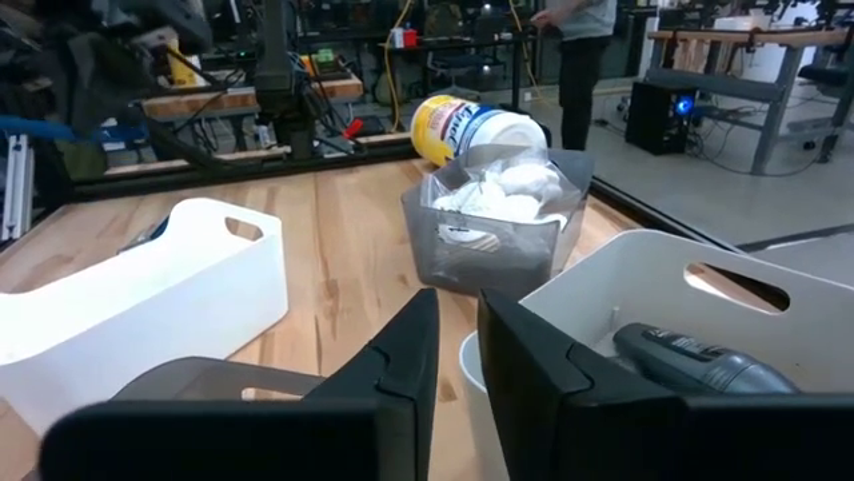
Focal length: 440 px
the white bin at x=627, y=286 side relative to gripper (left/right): right
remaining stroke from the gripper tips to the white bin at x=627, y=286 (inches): 7.4
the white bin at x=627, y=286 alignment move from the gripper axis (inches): right by 5.4; down by 3.5
